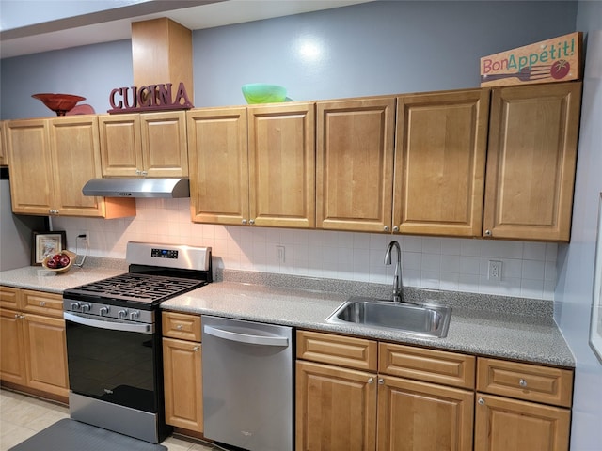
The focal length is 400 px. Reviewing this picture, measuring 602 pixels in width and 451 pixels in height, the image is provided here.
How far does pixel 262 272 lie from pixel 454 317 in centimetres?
132

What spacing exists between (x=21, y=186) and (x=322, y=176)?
8.30 feet

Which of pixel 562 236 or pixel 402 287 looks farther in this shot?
pixel 402 287

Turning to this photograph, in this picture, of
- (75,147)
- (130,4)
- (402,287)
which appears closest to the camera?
(130,4)

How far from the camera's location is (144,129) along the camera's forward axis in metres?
2.70

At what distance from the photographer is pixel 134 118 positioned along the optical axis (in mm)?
2721

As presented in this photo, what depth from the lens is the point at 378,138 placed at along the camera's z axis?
7.16ft

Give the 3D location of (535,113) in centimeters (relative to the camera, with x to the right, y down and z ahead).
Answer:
(111, -53, 189)

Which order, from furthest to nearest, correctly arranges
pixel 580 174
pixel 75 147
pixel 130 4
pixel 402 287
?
1. pixel 75 147
2. pixel 402 287
3. pixel 130 4
4. pixel 580 174

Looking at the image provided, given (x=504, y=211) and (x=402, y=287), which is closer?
(x=504, y=211)

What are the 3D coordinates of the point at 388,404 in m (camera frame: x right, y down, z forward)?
(0.44, 0.91, 2.02)

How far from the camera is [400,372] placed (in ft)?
6.49

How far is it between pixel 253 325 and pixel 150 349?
2.41ft

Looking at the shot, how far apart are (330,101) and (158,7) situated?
102 cm

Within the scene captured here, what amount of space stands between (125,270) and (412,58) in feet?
8.89

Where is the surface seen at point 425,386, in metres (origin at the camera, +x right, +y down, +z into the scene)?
(0.60, 0.78, 1.93)

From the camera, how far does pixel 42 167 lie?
3.09 meters

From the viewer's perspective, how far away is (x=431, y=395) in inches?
75.9

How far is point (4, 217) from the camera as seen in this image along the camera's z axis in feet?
10.7

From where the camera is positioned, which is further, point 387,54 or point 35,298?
point 35,298

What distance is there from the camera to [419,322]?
240 centimetres

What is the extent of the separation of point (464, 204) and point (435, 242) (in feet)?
1.44

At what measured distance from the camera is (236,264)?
2.97 metres
